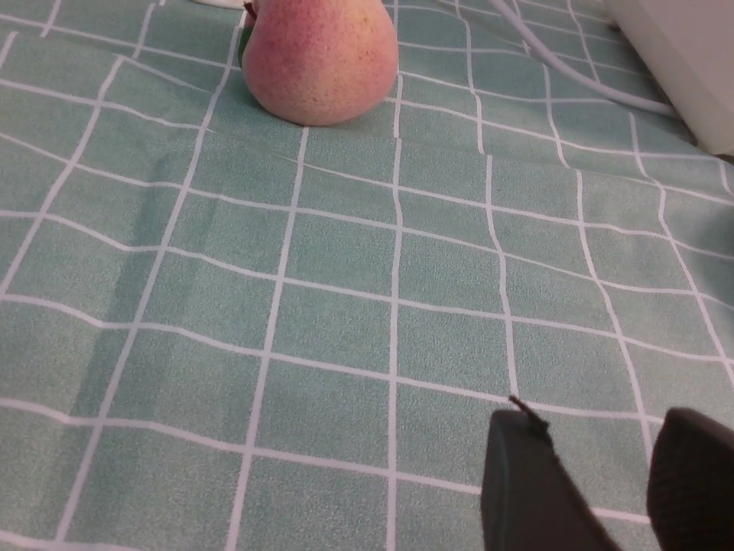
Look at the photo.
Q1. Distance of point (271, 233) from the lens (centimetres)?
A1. 28.1 centimetres

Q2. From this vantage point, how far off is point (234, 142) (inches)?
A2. 12.4 inches

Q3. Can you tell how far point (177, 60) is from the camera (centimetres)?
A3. 35.3 centimetres

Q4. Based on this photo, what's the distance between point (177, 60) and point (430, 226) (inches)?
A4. 6.2 inches

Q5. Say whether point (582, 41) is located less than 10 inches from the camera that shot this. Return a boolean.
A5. false

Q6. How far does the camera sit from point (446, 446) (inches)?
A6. 9.2 inches

